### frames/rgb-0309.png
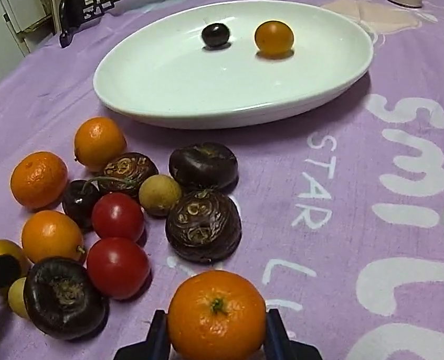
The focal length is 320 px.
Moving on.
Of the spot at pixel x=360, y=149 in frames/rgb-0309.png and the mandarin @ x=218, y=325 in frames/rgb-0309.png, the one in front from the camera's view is the mandarin @ x=218, y=325 in frames/rgb-0309.png.
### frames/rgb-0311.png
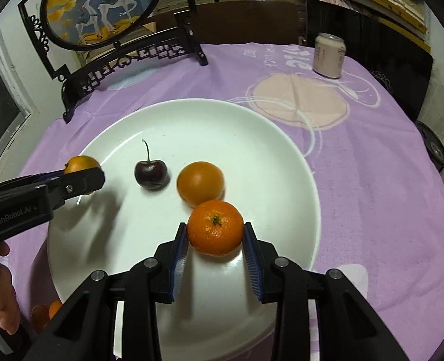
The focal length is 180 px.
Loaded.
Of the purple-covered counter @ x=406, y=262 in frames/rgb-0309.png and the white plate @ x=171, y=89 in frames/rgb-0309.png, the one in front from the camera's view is the purple-covered counter.
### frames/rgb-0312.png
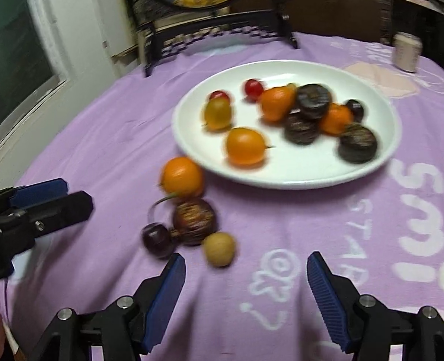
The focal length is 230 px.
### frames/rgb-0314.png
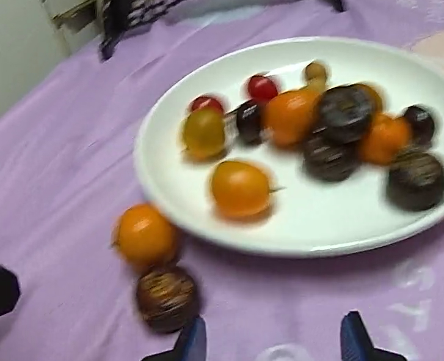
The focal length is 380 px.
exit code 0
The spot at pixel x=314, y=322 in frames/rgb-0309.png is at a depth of 0.131m.
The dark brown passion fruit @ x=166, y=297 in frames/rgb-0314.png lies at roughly 0.190m from the camera.
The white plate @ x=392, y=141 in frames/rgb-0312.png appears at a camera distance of 0.169m.
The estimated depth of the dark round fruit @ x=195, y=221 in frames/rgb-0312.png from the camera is 0.170m.
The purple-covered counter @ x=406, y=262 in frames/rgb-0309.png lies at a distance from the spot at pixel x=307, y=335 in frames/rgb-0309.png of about 0.065m.
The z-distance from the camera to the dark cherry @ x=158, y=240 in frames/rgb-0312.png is 0.161m.
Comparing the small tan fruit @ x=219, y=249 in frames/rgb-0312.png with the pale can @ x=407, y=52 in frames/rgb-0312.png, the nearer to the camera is the small tan fruit.
